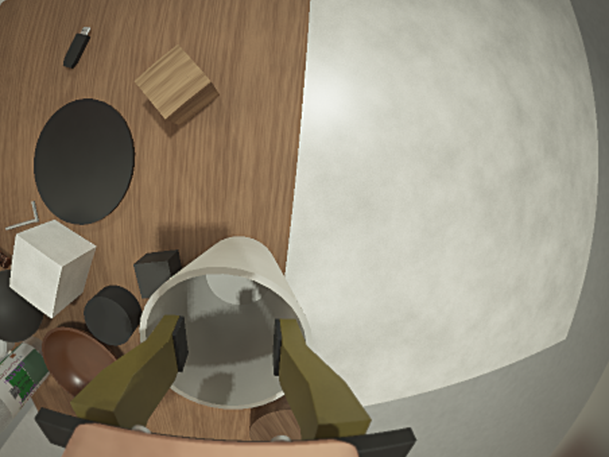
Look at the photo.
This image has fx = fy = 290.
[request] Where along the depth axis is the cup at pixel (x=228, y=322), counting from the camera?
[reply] 0.187 metres
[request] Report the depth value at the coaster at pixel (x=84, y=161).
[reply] 0.169 metres
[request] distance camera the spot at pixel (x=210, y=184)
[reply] 0.192 metres
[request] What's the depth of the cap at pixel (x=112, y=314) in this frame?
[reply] 0.178 metres
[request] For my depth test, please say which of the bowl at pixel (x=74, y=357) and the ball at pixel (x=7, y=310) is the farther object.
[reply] the bowl
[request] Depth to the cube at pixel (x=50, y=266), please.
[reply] 0.139 metres
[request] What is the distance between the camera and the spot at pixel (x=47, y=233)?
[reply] 0.156 metres
